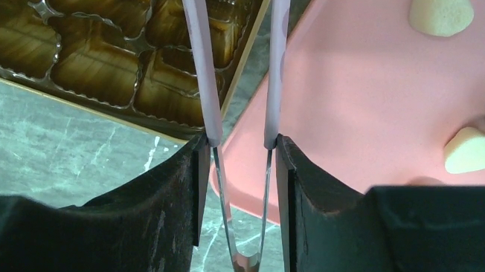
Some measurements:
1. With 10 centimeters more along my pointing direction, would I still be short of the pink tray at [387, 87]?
No
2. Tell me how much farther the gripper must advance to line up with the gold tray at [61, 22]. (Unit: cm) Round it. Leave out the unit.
5
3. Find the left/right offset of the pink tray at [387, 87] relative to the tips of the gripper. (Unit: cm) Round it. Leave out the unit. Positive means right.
9
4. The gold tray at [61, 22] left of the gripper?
Yes
